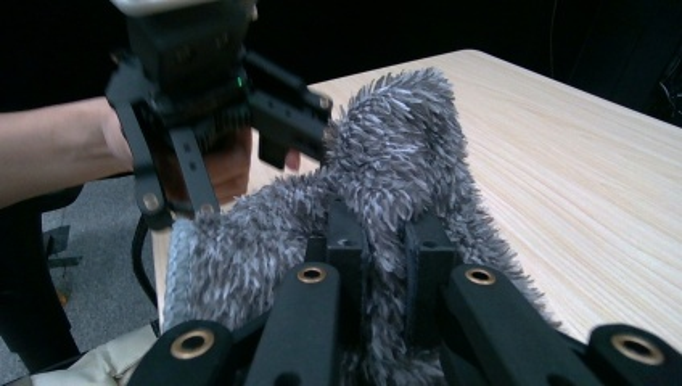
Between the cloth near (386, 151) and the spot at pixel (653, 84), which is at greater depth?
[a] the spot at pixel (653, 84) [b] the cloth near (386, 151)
a
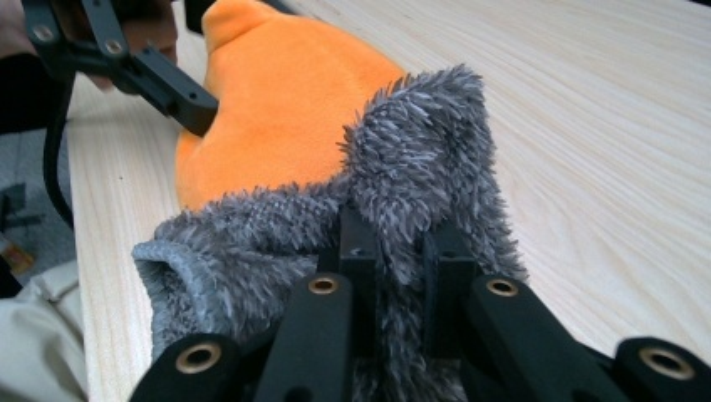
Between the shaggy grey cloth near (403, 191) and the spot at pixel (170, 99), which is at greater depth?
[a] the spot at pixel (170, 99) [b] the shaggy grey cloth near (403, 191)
a
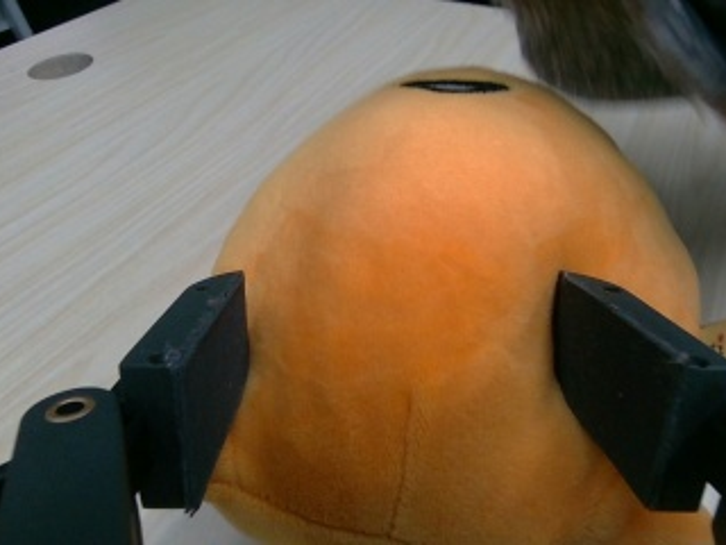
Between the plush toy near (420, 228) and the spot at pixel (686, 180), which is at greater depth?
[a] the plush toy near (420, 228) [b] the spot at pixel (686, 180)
b
